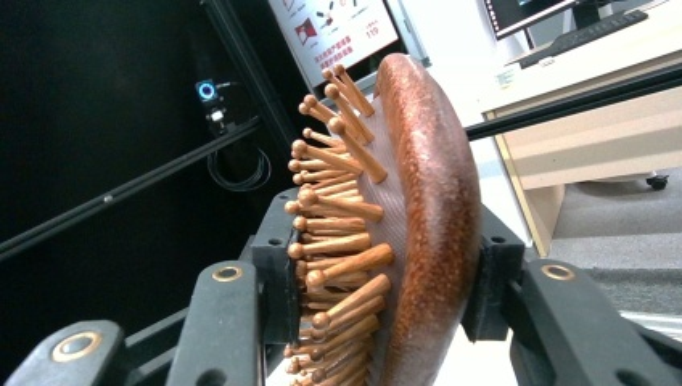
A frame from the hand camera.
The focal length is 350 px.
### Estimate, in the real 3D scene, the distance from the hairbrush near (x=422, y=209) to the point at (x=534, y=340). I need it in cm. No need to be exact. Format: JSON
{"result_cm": 4}

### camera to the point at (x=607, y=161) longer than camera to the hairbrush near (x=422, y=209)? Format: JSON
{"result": true}

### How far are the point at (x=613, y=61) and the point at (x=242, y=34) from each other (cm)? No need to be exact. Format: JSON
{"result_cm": 125}

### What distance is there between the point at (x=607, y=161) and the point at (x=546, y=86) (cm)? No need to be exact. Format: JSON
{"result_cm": 34}

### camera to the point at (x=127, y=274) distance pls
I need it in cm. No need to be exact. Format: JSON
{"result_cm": 117}

